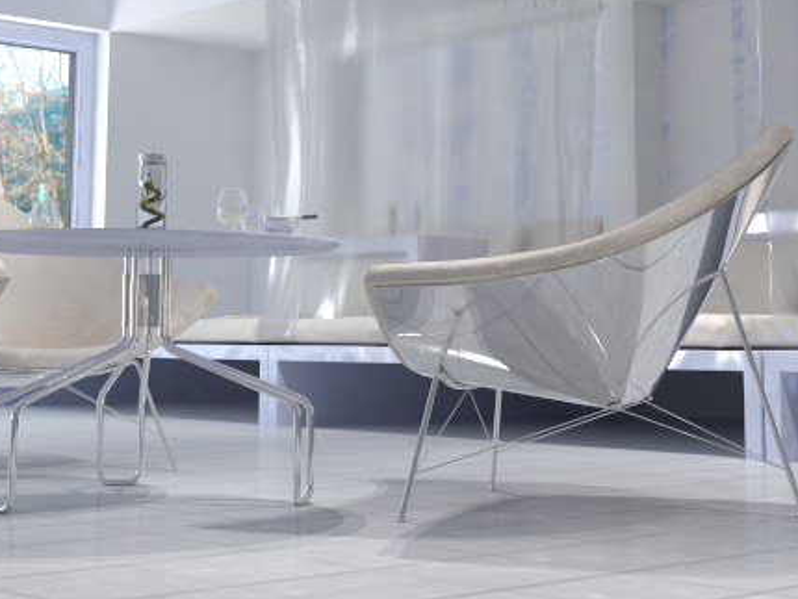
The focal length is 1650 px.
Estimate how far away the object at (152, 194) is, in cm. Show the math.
Edge pixels: (152, 152), (151, 227)
True size ≈ 16.1 cm
Size in pixels = sqrt((152 - 151)^2 + (227 - 152)^2) = 75 px
Depth = focal length * true size / size in pixels = 1650 * 16.1 / 75 = 354.2 cm
